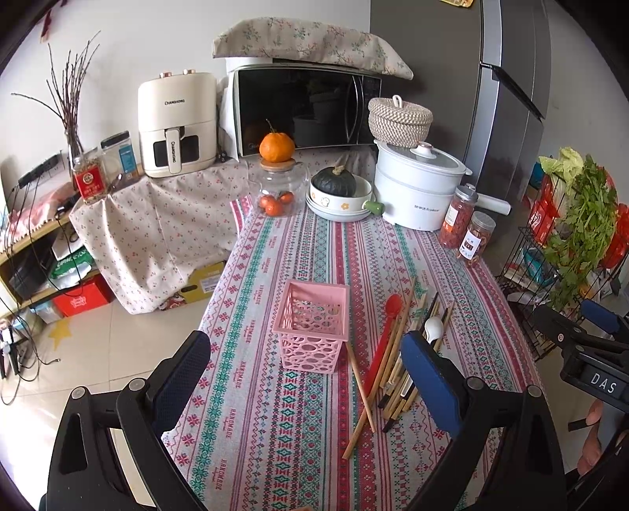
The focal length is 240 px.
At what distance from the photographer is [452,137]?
0.626m

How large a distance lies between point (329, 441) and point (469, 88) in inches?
37.09

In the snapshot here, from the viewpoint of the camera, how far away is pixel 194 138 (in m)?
0.540

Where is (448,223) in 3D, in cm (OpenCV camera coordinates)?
(33.4, -10.1, 49.8)

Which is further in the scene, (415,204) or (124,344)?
(124,344)

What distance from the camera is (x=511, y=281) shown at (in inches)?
20.41

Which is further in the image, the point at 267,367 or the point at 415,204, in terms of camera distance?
the point at 415,204

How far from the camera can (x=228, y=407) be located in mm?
258

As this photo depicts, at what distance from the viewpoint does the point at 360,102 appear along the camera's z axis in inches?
24.17

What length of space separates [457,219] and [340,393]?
44.9 cm

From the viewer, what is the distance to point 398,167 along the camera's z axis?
48.3cm

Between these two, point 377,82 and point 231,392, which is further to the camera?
point 377,82

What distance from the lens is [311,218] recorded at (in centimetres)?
58.9

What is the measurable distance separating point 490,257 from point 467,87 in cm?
86.5

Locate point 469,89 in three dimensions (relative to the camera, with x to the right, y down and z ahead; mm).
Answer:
(512, -558, 477)

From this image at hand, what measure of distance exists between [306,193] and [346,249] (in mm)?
194

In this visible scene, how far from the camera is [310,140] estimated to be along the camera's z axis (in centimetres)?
65.5
